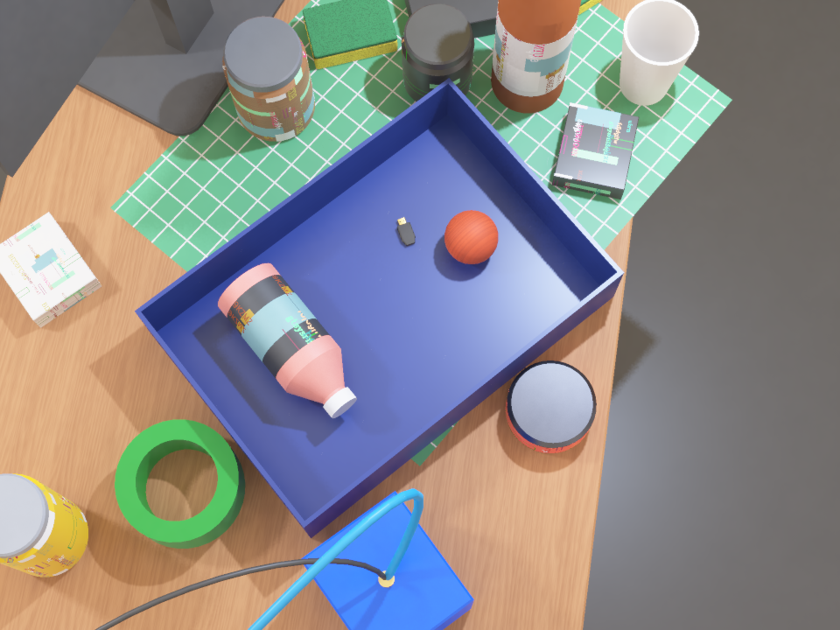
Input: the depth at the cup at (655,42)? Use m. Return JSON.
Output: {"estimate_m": 1.39}
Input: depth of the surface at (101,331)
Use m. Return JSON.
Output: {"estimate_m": 1.35}
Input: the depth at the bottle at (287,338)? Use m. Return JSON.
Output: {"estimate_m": 1.28}
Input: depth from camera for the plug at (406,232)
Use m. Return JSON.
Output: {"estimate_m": 1.37}
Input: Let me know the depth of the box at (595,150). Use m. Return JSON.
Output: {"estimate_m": 1.37}
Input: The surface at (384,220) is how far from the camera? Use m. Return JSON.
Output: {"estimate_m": 1.38}
